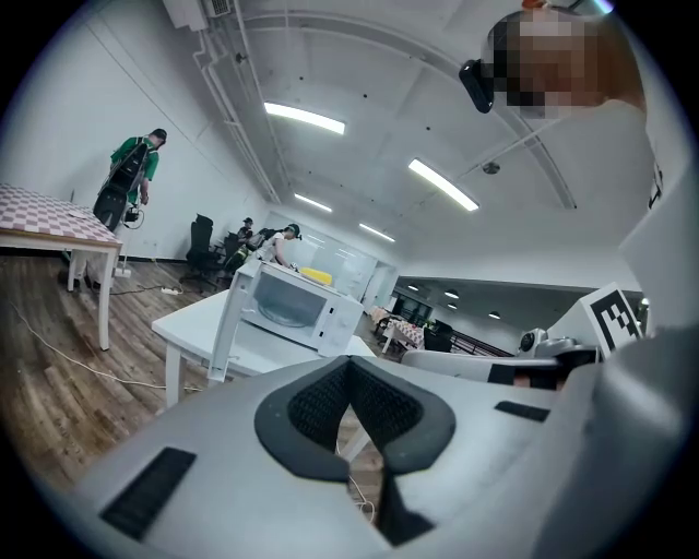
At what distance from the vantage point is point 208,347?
34.2 centimetres

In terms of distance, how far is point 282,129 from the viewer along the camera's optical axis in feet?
9.66

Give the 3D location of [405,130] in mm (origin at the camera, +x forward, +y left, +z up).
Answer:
(2101, -932, 2407)

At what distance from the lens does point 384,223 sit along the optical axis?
5.54 m

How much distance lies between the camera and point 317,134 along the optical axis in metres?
2.92

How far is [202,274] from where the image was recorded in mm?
2422

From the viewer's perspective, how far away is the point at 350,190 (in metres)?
4.85

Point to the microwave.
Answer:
(297,310)

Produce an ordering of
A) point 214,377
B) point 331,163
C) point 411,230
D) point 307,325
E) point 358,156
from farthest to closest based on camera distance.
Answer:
point 411,230 > point 331,163 > point 358,156 > point 307,325 > point 214,377

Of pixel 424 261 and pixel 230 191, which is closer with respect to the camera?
pixel 230 191

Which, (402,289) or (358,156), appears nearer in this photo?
(358,156)

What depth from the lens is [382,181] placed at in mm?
3797

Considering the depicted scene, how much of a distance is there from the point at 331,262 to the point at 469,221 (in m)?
4.25

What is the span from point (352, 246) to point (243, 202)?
3.67 m

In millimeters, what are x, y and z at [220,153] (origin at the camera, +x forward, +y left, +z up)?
(2335, 2581, 2482)

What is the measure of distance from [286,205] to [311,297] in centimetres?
591.6

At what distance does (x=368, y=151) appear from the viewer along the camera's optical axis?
2.96 metres

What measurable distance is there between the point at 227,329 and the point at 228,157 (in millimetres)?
4271
